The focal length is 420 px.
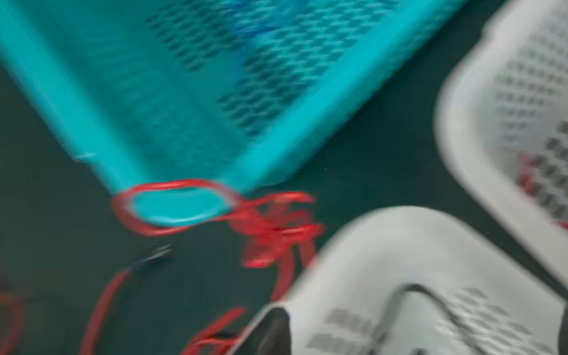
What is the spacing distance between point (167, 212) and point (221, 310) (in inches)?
4.39

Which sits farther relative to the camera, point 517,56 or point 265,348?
point 517,56

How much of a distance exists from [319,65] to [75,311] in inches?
8.00

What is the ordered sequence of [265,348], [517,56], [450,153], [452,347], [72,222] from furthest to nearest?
[72,222], [452,347], [517,56], [450,153], [265,348]

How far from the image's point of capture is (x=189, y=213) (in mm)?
198

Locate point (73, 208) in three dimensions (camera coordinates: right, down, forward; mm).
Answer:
(-129, 13, 344)

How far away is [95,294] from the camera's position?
1.054 feet

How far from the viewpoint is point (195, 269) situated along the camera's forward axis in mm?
306

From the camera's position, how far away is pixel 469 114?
176mm

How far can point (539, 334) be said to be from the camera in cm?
14.1

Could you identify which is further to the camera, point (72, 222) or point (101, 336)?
point (72, 222)

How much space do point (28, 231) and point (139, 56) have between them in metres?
0.123

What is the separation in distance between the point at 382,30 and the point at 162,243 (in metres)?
0.197

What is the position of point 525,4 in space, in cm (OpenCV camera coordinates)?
(11.6, -7.8, 17.5)

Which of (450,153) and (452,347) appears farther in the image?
(452,347)

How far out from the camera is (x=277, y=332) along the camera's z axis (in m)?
0.099

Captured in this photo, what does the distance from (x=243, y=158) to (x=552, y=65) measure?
0.190 m

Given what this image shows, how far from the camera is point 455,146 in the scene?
0.546 feet

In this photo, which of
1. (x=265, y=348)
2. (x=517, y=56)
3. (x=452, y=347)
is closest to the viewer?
(x=265, y=348)

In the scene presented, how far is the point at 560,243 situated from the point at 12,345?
31.3 centimetres

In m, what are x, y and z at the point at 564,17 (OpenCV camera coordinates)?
(0.157, -0.083, 0.197)

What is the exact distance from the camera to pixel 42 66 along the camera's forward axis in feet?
0.805

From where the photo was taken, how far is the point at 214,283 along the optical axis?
0.299 m
